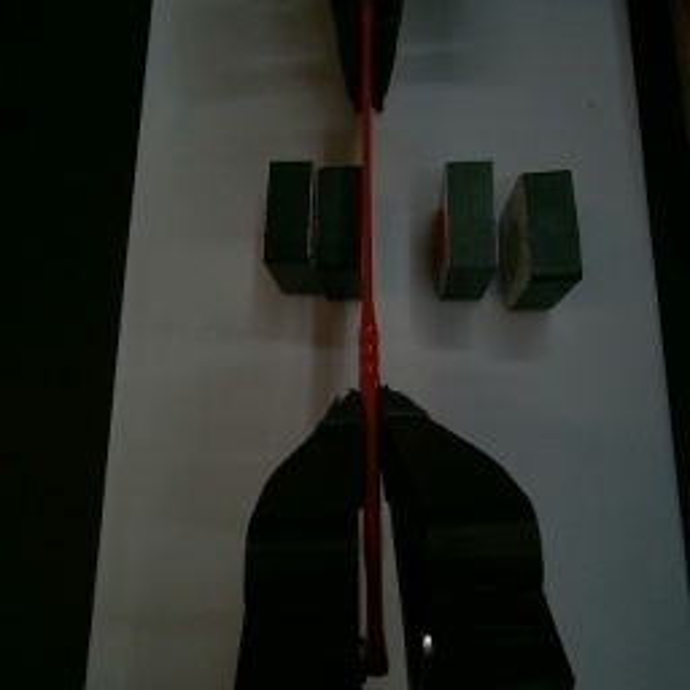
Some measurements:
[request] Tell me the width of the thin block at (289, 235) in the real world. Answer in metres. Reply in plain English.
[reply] To fit around the thin block at (289, 235), the fingers should spread 0.018 m.
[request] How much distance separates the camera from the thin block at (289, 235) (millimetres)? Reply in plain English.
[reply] The distance between the lens and the thin block at (289, 235) is 159 mm.
